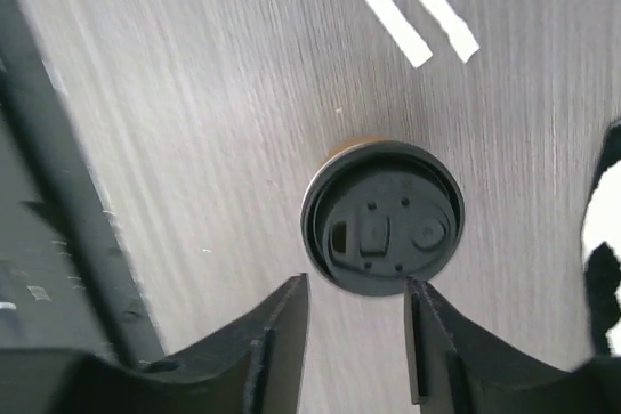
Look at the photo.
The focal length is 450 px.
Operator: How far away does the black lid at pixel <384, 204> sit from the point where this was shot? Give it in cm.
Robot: 22.7cm
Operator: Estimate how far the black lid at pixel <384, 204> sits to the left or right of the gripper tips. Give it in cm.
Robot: Right 1.1cm
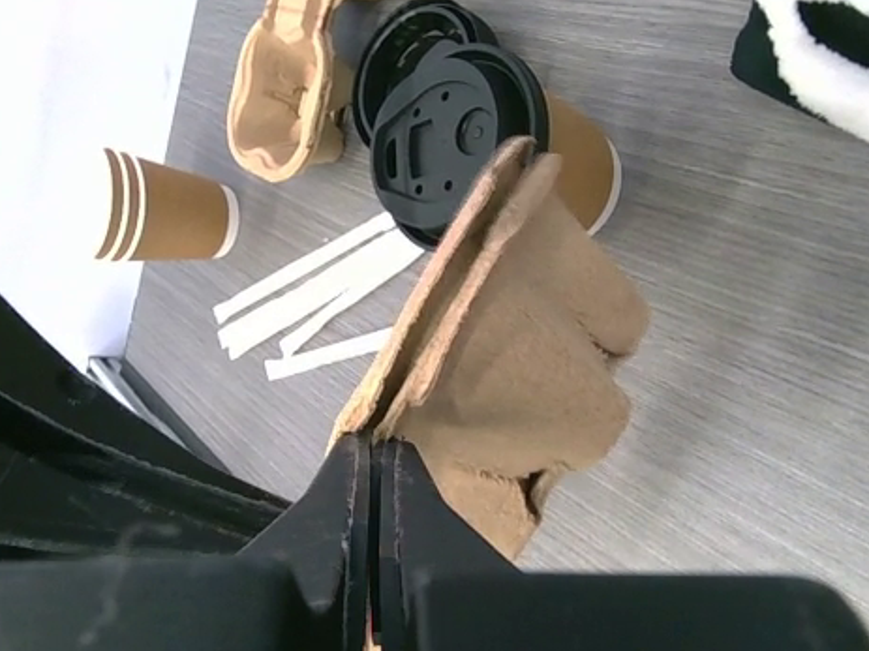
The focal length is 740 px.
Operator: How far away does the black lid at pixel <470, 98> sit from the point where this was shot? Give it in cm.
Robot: 29.5cm
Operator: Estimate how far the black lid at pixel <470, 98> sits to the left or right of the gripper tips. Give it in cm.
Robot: Right 3.2cm
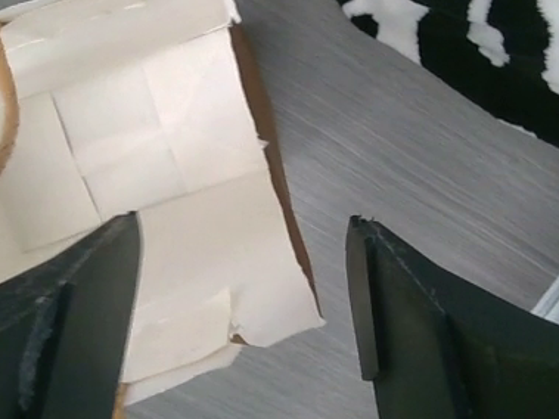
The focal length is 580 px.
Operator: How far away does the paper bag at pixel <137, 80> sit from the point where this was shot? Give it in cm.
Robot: 42.1cm
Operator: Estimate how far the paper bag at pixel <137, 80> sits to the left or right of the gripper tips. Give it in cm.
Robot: Left 8.4cm
